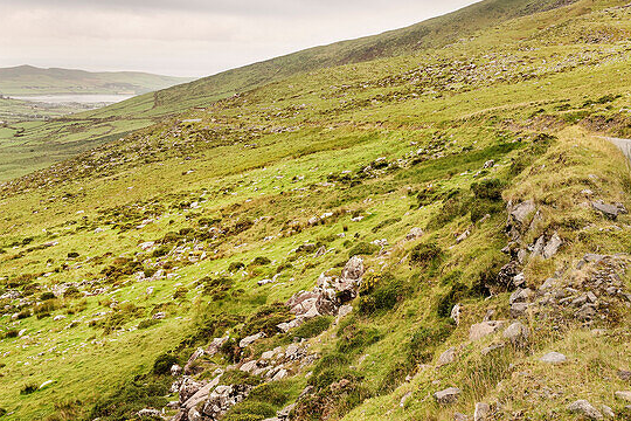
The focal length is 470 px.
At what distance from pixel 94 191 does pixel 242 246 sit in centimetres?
4918

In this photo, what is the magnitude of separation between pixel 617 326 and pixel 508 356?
87.0 inches

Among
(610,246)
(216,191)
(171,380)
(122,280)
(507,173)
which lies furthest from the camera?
(216,191)

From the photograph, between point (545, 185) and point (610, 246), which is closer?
point (610, 246)

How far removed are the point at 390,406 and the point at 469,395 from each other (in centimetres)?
220

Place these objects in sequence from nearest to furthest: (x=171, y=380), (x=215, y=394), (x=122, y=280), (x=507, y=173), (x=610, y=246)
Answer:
(x=610, y=246), (x=215, y=394), (x=171, y=380), (x=507, y=173), (x=122, y=280)

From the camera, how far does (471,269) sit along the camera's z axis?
14705mm

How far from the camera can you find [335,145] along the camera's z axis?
5672 cm

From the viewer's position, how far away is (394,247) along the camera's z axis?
20.9 m

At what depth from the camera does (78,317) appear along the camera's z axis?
1149 inches

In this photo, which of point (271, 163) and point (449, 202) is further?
point (271, 163)

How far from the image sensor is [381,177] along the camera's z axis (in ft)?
123

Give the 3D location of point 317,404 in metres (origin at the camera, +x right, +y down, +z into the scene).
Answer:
(0.12, 4.64, 12.47)

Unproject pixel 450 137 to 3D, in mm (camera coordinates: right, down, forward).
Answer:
(13206, -7265, 43723)

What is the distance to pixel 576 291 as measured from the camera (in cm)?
1003

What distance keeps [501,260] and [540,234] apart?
1.39 m

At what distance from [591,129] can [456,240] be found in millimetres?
37756

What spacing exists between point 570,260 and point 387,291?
662 cm

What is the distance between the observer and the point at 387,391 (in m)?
11.7

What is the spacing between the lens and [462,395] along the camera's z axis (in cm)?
870

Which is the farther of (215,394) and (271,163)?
(271,163)

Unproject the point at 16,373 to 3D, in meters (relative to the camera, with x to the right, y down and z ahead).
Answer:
(-13.89, 7.33, 24.47)

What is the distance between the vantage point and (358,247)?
2236 centimetres
